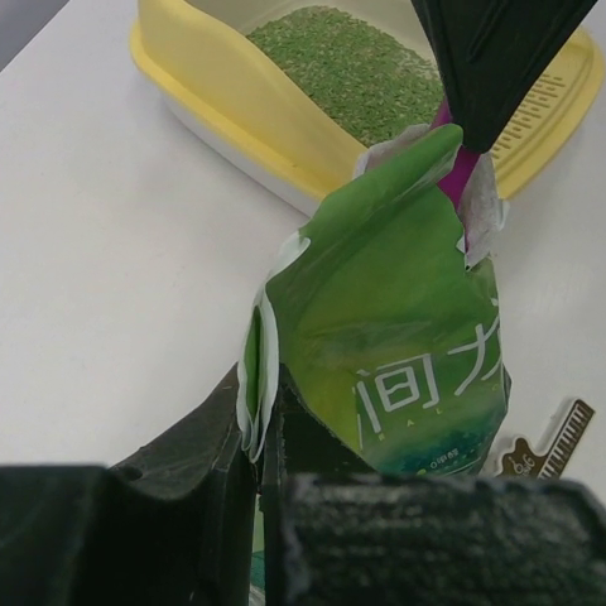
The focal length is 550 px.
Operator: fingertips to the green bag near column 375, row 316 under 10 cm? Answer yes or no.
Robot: Yes
